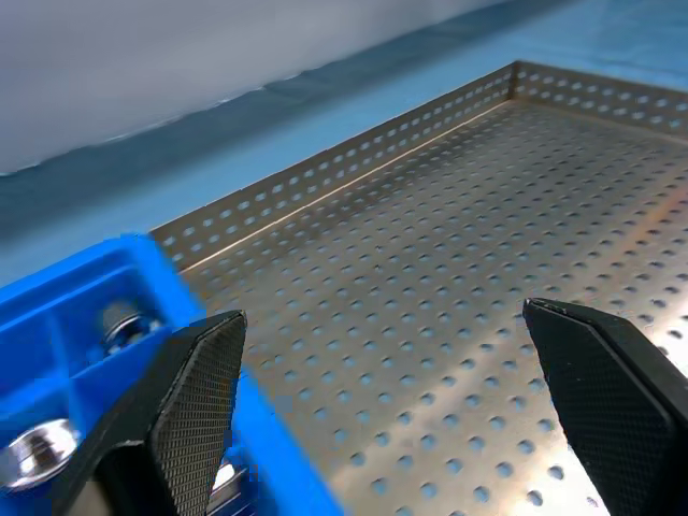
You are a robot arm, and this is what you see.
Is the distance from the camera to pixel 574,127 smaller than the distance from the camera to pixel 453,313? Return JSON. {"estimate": false}
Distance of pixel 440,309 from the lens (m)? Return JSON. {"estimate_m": 0.260}
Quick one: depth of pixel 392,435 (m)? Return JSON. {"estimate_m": 0.203}
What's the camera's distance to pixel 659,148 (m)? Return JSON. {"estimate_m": 0.362}
